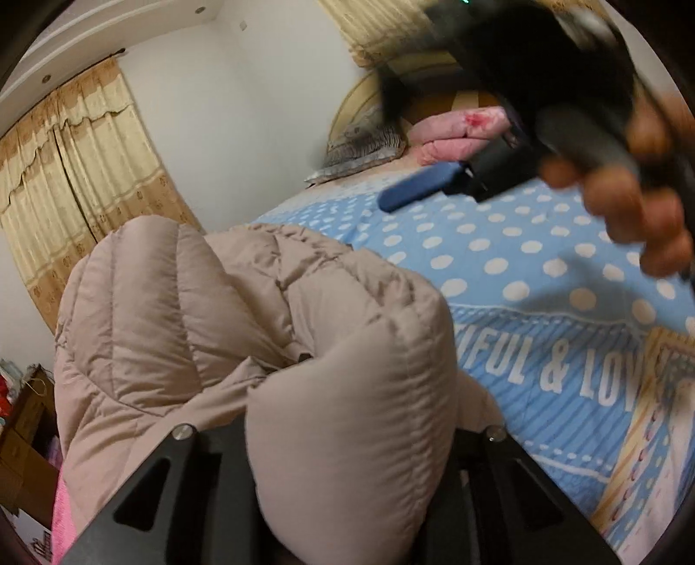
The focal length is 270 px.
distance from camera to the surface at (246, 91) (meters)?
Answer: about 1.680 meters
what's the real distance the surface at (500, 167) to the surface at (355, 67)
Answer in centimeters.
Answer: about 151.9 centimeters
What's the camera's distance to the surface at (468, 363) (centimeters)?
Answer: about 23.6 centimeters
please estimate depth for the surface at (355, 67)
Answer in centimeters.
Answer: about 107.9 centimeters
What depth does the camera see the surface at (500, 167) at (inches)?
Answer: about 5.4 inches
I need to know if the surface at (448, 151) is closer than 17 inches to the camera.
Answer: no
